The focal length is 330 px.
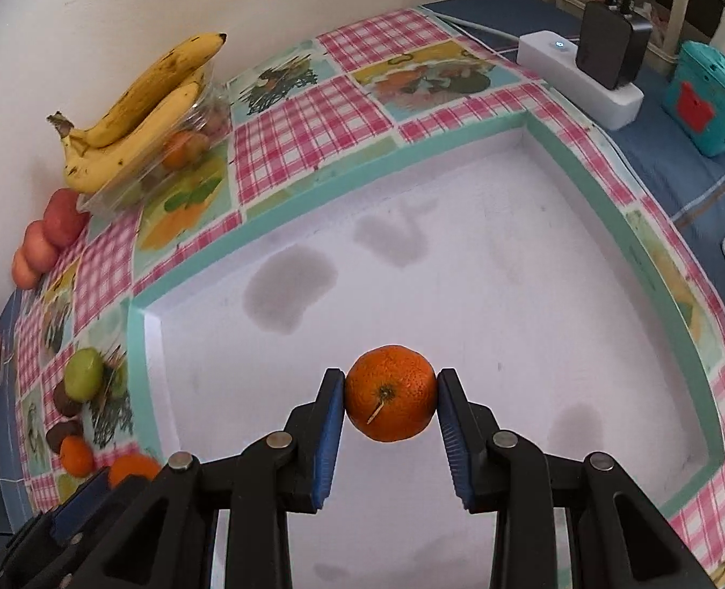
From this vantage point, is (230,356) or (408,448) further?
(230,356)

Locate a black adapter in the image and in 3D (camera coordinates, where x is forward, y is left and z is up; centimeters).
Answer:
(609, 51), at (12.2, -15.6, 16.0)

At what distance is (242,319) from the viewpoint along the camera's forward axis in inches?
7.03

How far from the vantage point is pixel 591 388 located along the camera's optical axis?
0.119 metres

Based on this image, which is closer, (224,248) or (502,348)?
(502,348)

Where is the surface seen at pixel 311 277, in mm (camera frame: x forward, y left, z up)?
(176, 28, 9)

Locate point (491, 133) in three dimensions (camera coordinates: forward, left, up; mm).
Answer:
(157, -70, 90)

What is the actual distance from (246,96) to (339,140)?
0.166 metres

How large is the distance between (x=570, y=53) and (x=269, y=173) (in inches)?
9.83

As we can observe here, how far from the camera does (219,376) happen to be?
0.560 ft

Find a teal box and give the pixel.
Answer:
(710, 96)

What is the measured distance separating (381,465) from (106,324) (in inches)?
9.77

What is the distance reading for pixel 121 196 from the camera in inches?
9.04

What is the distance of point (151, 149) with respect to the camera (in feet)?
0.698

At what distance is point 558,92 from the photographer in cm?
17.5

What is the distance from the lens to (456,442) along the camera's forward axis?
79 mm

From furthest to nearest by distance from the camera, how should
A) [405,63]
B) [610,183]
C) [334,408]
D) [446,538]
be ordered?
[405,63]
[610,183]
[446,538]
[334,408]

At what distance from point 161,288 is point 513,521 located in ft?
0.682

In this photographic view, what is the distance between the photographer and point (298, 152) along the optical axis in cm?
21.0
